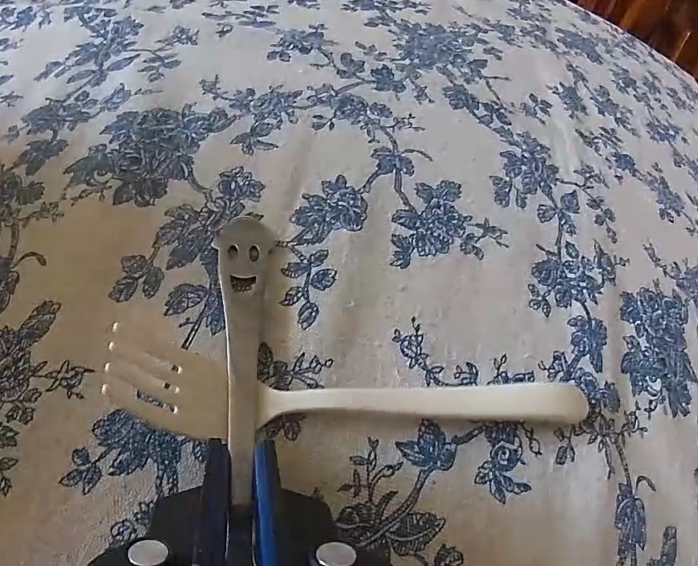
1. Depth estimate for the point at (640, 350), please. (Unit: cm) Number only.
18.0
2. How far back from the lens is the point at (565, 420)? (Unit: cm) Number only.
15.0
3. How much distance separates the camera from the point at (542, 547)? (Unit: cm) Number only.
12.6
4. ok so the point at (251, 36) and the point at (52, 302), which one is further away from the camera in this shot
point at (251, 36)
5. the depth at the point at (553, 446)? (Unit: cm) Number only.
14.7
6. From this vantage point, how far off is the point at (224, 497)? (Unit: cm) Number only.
9.3
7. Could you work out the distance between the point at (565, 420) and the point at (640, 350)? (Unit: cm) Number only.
6.1
